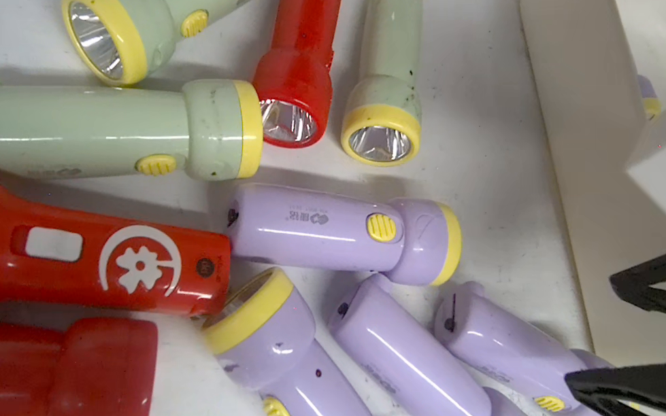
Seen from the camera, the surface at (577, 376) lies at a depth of 22.2 centimeters.
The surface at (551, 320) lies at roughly 33.1 centimeters from the camera.
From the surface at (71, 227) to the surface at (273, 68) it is 11.7 centimeters.
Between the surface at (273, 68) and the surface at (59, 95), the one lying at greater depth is the surface at (273, 68).
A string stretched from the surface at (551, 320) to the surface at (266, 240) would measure 22.6 centimeters.
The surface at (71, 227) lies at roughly 16.8 centimeters from the camera.
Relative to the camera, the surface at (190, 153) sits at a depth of 20.0 centimeters.
